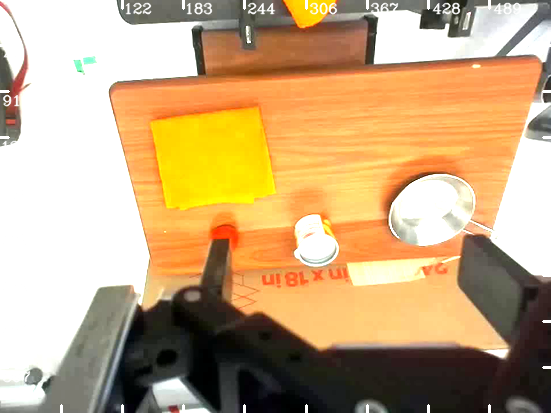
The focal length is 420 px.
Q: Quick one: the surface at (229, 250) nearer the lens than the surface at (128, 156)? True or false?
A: True.
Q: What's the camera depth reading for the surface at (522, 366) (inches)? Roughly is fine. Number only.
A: 3
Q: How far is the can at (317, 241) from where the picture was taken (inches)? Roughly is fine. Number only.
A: 25
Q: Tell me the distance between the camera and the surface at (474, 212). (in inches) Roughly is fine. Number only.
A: 26
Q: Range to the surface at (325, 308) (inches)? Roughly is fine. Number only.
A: 27
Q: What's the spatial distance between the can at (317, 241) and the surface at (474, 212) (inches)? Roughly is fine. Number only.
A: 10
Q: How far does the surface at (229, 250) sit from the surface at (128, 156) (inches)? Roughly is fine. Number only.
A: 21
